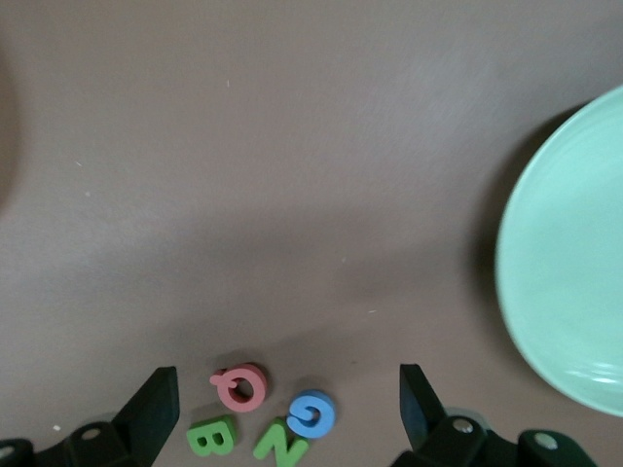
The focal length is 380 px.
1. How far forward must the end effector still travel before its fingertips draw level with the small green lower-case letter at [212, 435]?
The small green lower-case letter at [212, 435] is 3.5 in ahead.
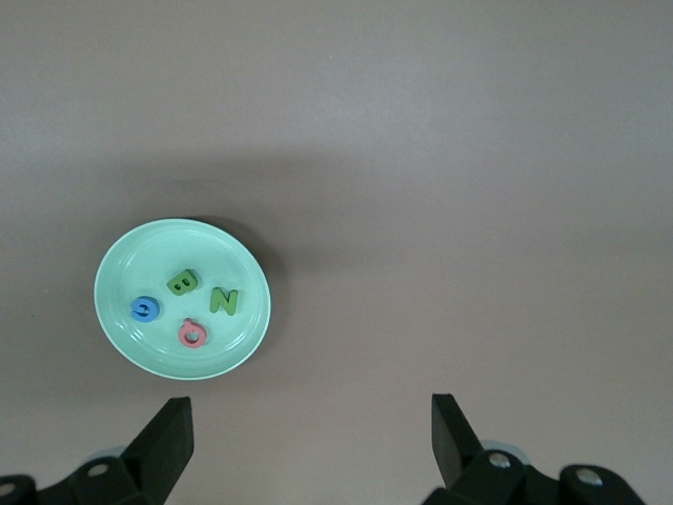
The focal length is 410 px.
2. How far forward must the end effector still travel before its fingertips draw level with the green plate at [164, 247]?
The green plate at [164, 247] is 12.3 in ahead.
